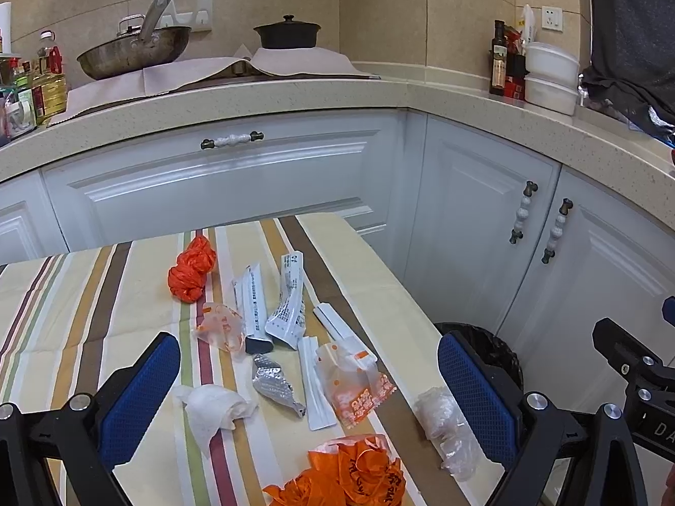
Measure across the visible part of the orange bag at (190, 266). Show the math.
Physical size: about 4.2 cm
Opposite edges: (177, 258), (206, 277)
Size in the image = sqrt((206 - 177)^2 + (277 - 258)^2) = 35 px
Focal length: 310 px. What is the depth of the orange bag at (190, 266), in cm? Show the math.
Distance = focal length * physical size / size in the image = 310 * 4.2 / 35 = 37.2 cm
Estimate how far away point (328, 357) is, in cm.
24.7
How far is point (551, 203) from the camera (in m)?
0.41
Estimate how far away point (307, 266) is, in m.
0.41
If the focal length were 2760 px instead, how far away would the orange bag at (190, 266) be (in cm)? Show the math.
Distance = focal length * physical size / size in the image = 2760 * 4.2 / 35 = 331.2 cm
